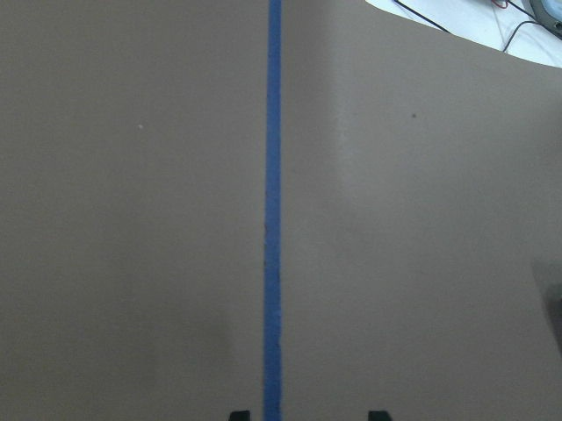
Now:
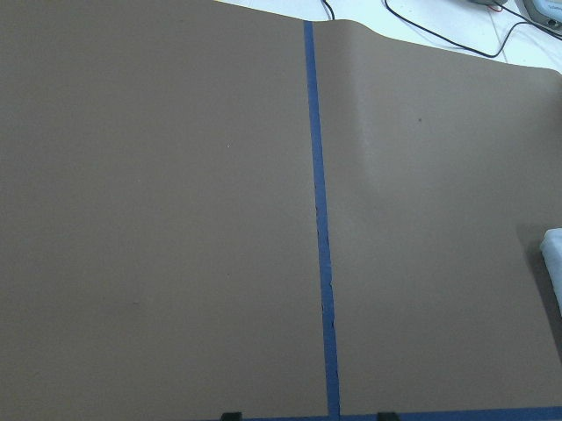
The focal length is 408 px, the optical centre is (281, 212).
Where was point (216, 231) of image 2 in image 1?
[103, 256]
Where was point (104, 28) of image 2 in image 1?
out of view
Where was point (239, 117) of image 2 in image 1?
[164, 89]
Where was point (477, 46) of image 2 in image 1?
[478, 43]
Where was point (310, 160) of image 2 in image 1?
[262, 157]
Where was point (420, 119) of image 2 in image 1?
[414, 114]
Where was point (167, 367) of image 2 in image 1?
out of view
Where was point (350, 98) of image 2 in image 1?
[325, 79]
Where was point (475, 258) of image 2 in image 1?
[480, 305]
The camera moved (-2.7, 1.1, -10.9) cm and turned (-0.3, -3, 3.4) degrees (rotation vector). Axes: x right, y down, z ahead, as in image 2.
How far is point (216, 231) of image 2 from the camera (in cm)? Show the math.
In image 1: (103, 256)
Lens distortion: small
With the camera's turn undone = (103, 256) rotated by (0.3, 3, -3.4) degrees = (131, 263)
Disparity in x = 131 - 216 = -85 px
Pixels from centre = 131 - 281 = -150 px
Depth = (focal length * move right - pixels from centre * move ahead) / disparity = (408 * (-2.7) - (-150) * (-10.9)) / (-85) = (-1101.6 - 1635) / (-85) = -2736.6 / (-85) = 32.2 cm
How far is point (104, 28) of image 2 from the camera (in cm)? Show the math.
In image 1: out of view, so can't triangulate
Depth: about 37.7 cm
